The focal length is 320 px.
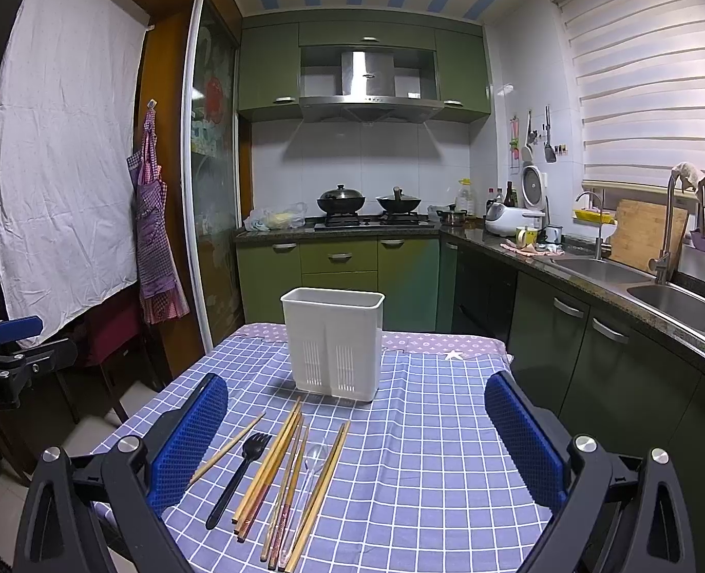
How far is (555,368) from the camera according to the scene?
2.741ft

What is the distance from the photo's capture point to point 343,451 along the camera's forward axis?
363 mm

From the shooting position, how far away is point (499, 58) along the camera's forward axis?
1668mm

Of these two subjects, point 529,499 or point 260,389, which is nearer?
point 529,499

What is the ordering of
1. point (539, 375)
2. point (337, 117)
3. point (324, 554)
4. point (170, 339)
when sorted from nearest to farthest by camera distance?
point (324, 554)
point (539, 375)
point (170, 339)
point (337, 117)

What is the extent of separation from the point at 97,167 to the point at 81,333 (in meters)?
0.716

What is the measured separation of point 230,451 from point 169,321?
4.306 feet

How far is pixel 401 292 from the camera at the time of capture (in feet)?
6.617

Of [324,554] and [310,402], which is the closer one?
[324,554]

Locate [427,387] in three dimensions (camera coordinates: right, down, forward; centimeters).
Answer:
(12.3, 16.5, 49.1)

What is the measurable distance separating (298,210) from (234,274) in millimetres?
624

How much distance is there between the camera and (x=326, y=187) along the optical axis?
2.295 metres

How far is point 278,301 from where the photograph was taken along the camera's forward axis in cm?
197.5

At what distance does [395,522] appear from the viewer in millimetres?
255

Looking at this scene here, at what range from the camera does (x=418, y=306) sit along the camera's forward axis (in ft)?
6.766

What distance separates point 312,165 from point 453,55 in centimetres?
134.3

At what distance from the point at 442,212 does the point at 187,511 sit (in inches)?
82.93

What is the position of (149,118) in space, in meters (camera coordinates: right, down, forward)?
(-0.946, -0.787, 1.100)

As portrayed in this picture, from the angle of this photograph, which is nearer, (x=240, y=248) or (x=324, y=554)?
(x=324, y=554)

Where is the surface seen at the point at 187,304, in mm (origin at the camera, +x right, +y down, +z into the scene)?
(-802, 87, 1393)

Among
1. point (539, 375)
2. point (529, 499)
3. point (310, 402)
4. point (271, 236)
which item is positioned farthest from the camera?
point (271, 236)

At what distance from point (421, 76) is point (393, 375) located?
7.840 feet

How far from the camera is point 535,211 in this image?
149.5 centimetres
